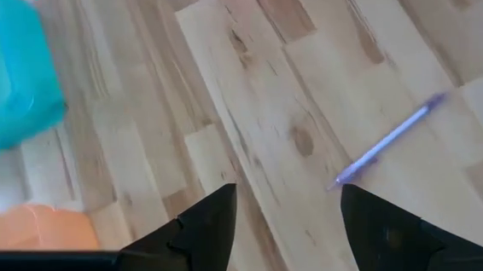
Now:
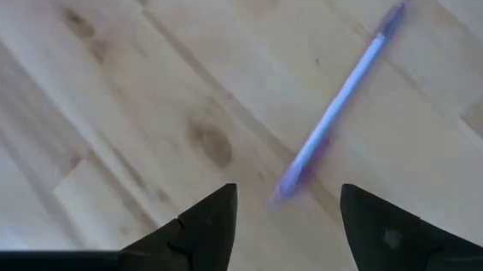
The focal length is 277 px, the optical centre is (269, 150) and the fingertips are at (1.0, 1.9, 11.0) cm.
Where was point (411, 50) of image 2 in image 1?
[441, 122]
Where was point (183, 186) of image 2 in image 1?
[273, 161]
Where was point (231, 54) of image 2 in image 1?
[330, 90]
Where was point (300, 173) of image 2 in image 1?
[352, 175]
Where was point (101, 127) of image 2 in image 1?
[230, 107]
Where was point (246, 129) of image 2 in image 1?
[326, 137]
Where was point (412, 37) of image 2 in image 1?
[444, 114]
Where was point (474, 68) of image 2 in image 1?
[477, 144]
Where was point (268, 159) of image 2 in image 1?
[334, 160]
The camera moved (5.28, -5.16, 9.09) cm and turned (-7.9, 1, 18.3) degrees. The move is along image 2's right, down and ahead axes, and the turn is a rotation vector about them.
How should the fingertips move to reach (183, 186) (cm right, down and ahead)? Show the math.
Match in image 1: (273, 161)
Lens distortion: small
Without the rotation = (273, 161) rotated by (7.9, -1, -18.3) degrees = (265, 122)
Disparity in x = 265 - 183 = 82 px
Pixels from centre = 265 - 269 = -4 px
Depth = (focal length × move right - pixels from centre × move ahead) / disparity = (277 × 5.28 - (-4) × 9.09) / 82 = (1462.56 - (-36.36)) / 82 = 1498.92 / 82 = 18.3 cm
Right of the camera = (x - centre x) × depth / focal length = (183 - 269) × 18.3 / 277 = -5.7 cm
Down from the camera = (y - centre y) × depth / focal length = (186 - 150) × 18.3 / 277 = 2.4 cm
From the fingertips = (right, down, depth) - fingertips = (-5.7, 2.4, 18.3) - (1.0, 1.9, 11.0) = (-6.7, 0.5, 7.3) cm
Between the fingers? no
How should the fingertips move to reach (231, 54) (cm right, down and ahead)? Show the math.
Match in image 1: (330, 90)
Lens distortion: small
Without the rotation = (330, 90) rotated by (7.9, -1, -18.3) degrees = (299, 33)
Disparity in x = 299 - 231 = 68 px
Pixels from centre = 299 - 269 = 30 px
Depth = (focal length × move right - pixels from centre × move ahead) / disparity = (277 × 5.28 - 30 × 9.09) / 68 = (1462.56 - 272.7) / 68 = 1189.86 / 68 = 17.5 cm
Right of the camera = (x - centre x) × depth / focal length = (231 - 269) × 17.5 / 277 = -2.4 cm
Down from the camera = (y - centre y) × depth / focal length = (54 - 150) × 17.5 / 277 = -6.1 cm
From the fingertips = (right, down, depth) - fingertips = (-2.4, -6.1, 17.5) - (1.0, 1.9, 11.0) = (-3.4, -8.0, 6.5) cm
Between the fingers? no
